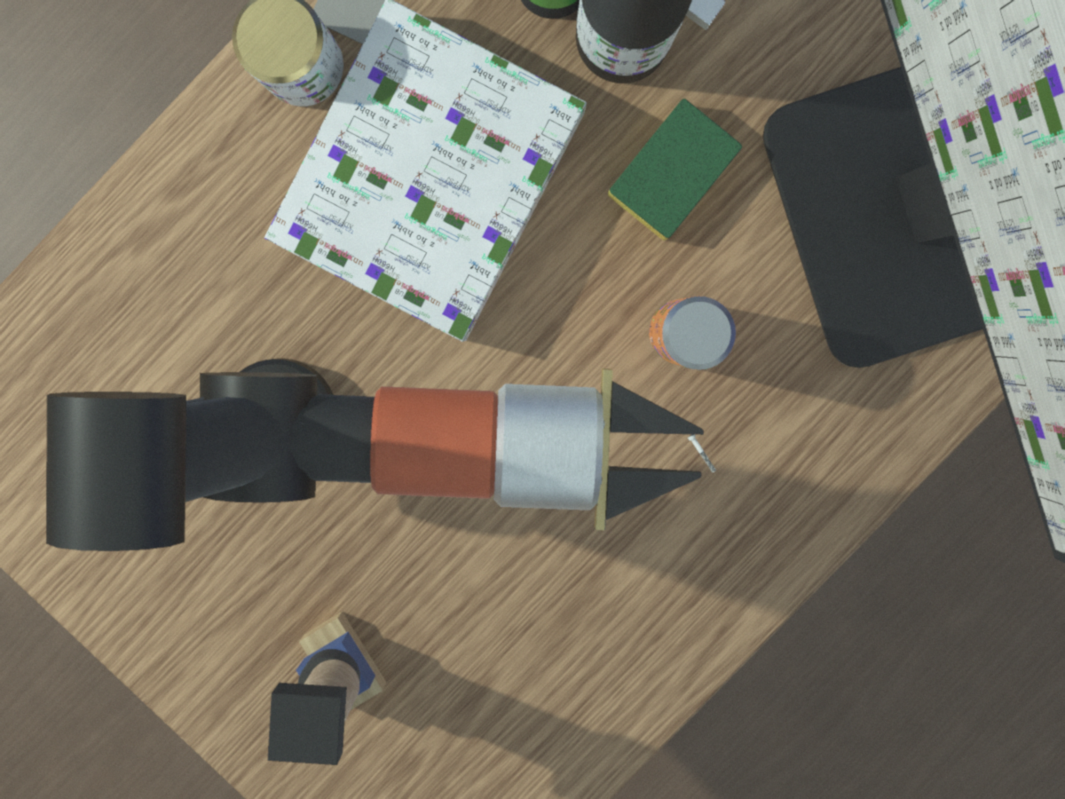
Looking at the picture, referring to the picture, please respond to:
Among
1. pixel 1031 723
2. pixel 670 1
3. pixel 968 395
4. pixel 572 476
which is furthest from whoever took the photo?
pixel 1031 723

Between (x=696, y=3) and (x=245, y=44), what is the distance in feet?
1.160

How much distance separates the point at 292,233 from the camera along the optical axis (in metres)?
1.142

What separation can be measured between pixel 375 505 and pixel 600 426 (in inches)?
14.92

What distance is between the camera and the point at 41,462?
121.4 cm

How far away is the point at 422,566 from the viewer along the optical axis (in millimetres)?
1218

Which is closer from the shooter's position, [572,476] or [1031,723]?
[572,476]

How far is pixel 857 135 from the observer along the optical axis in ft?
3.902

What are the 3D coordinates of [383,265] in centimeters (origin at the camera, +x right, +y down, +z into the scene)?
(-11.4, -10.3, 114.3)

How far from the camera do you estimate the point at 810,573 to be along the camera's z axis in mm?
1218

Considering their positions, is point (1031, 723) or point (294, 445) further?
point (1031, 723)

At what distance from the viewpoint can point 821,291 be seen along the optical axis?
1.196 meters

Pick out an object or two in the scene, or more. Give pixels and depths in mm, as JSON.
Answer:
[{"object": "sponge", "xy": [674, 170], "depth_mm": 1166}, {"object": "can", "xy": [287, 50], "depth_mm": 1076}]

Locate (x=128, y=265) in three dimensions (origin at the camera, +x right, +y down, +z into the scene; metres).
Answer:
(-0.327, -0.109, 1.206)

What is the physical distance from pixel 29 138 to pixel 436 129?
937 millimetres

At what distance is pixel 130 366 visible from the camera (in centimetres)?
121.0

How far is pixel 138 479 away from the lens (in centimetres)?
72.7

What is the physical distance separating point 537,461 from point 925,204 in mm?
432
